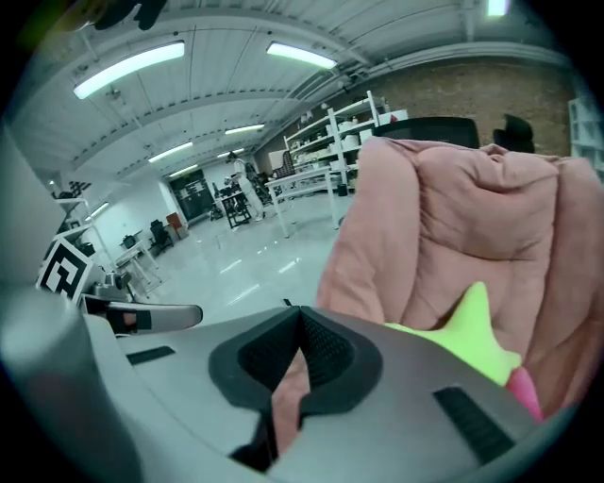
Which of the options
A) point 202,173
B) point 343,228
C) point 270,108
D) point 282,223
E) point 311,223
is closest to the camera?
point 343,228

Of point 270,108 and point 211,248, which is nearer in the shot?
point 211,248

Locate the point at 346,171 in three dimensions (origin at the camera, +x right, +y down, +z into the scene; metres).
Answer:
(1.011, -1.554, 3.029)

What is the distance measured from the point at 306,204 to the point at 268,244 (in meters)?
1.76

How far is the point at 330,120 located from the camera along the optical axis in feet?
8.32

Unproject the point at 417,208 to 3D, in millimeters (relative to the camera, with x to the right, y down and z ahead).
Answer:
(224, -60, 232)

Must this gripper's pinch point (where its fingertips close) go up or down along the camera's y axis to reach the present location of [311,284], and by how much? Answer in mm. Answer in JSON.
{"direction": "down", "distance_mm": 313}

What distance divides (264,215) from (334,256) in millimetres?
3242

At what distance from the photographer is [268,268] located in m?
1.46

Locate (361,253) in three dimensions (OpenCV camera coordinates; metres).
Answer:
(0.095, 0.024, 0.218)

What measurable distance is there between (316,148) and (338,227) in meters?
3.05

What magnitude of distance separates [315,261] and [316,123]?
10.728 ft

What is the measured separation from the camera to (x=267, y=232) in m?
2.39

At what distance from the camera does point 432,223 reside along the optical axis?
227mm

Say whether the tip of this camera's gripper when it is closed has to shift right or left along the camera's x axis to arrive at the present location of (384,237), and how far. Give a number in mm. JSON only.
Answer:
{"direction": "right", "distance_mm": 142}

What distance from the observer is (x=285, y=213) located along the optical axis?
309.9cm

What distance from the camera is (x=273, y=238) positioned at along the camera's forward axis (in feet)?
6.91

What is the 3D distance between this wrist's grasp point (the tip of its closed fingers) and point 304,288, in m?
1.04

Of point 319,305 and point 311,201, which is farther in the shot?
point 311,201

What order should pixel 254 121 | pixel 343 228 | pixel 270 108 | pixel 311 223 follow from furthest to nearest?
pixel 254 121
pixel 270 108
pixel 311 223
pixel 343 228

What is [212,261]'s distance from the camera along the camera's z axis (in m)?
1.97

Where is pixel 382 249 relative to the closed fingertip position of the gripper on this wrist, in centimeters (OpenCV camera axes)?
(13.7, -3.5, 10.8)

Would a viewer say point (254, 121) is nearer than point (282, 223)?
No

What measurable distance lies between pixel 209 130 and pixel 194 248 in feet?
11.30

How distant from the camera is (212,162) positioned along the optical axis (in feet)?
16.98

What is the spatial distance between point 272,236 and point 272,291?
1.17 meters

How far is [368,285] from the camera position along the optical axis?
0.21 meters
